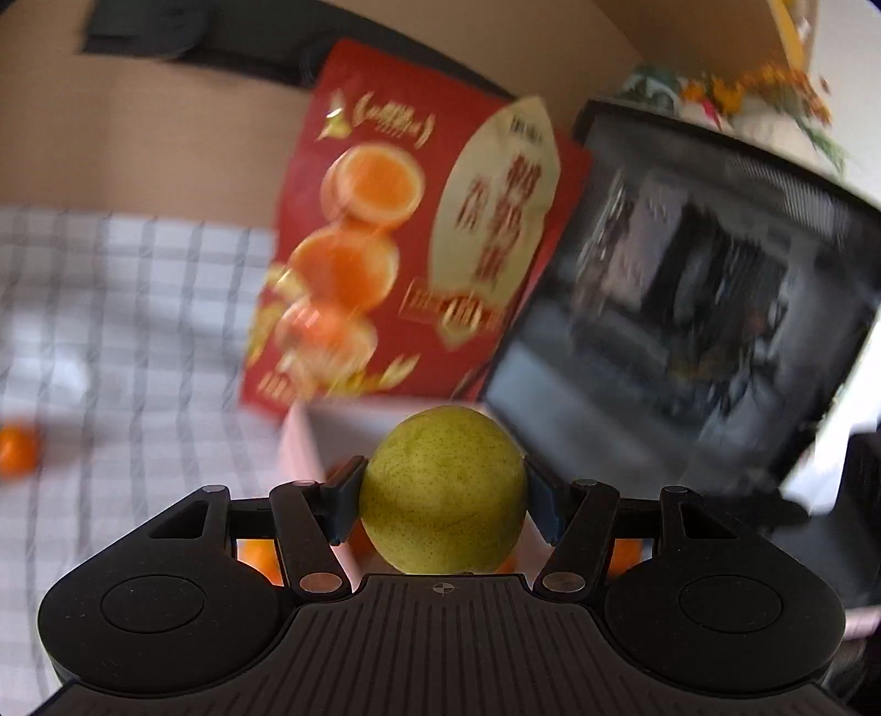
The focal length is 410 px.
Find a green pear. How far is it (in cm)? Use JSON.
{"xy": [442, 489], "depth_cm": 11.3}
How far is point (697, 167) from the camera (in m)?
0.300
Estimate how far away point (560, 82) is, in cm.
39.6
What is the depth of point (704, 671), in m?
0.035
